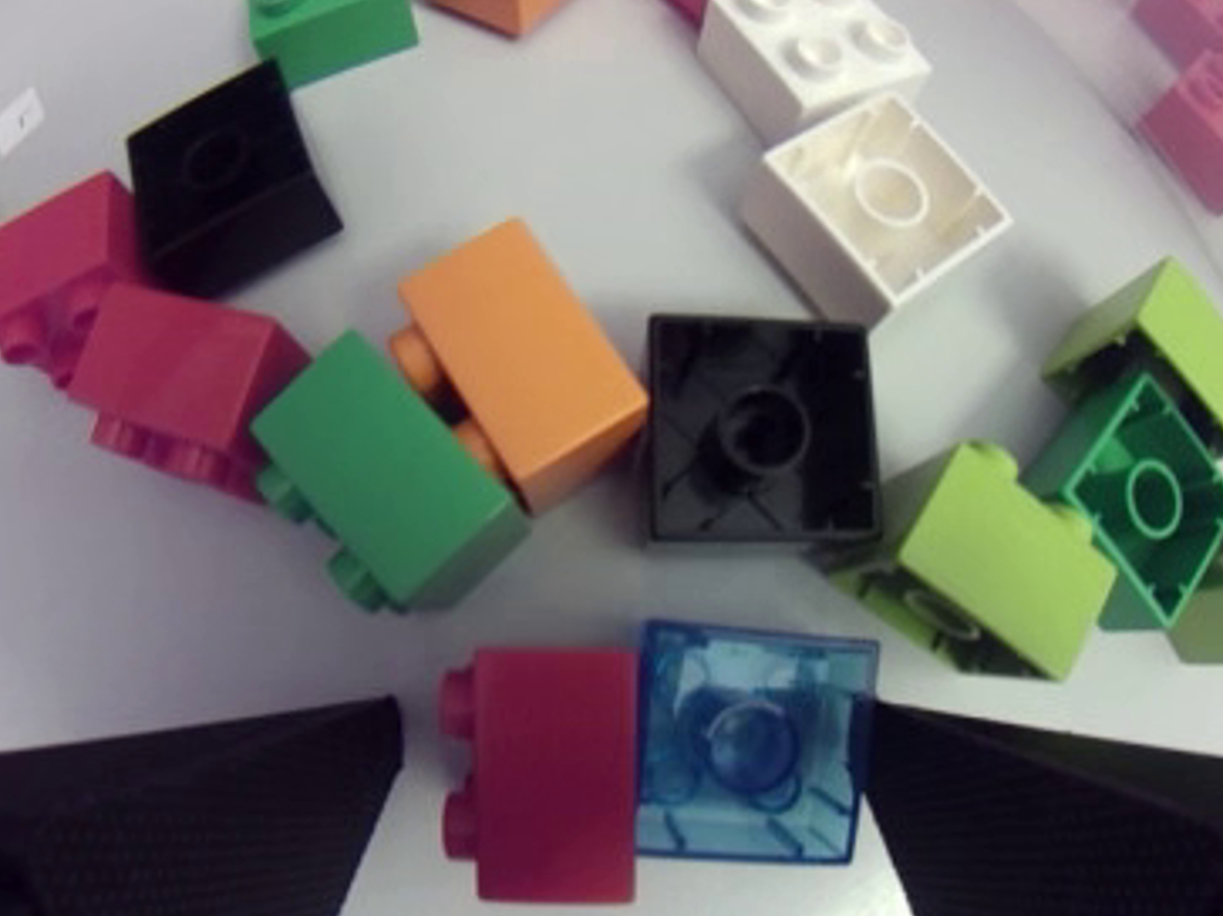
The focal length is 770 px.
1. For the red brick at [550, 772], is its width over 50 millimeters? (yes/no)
no
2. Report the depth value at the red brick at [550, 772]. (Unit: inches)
3.4 inches
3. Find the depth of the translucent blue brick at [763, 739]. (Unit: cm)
9.5 centimeters
